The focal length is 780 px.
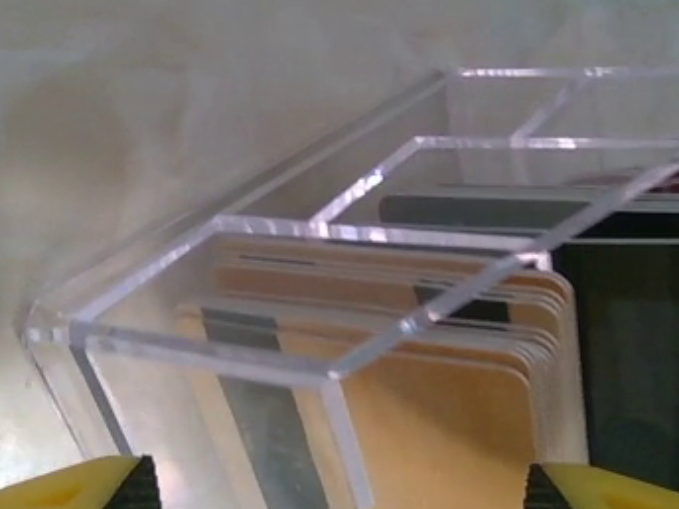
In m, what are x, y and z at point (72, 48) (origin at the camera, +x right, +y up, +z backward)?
(-0.036, 0.028, -0.104)

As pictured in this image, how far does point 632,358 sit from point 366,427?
0.124 feet

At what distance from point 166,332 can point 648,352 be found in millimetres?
73

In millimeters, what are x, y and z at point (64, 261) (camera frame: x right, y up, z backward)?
(-39, -1, -111)

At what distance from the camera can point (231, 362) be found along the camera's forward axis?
110 millimetres

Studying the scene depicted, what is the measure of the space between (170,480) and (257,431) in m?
0.023

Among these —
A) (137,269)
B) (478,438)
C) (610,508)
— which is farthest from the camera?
(137,269)

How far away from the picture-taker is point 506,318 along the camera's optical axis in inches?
3.87

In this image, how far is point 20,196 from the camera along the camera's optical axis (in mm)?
104

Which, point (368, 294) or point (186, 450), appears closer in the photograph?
point (368, 294)

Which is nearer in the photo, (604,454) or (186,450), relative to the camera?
(604,454)

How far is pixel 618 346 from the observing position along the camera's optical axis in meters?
0.107

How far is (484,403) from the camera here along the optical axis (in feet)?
0.317

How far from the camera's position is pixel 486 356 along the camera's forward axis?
0.308 ft

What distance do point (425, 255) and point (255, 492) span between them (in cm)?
5.5

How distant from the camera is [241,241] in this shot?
0.403 ft

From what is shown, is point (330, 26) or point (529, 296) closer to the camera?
point (529, 296)

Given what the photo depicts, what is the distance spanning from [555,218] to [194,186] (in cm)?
5.6

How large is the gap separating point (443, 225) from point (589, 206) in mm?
20

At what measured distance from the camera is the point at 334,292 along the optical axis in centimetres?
10.8

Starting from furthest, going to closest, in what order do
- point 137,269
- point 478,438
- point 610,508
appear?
point 137,269
point 478,438
point 610,508

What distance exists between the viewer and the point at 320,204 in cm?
14.2

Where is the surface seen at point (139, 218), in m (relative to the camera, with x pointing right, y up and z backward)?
(-0.030, 0.006, -0.118)
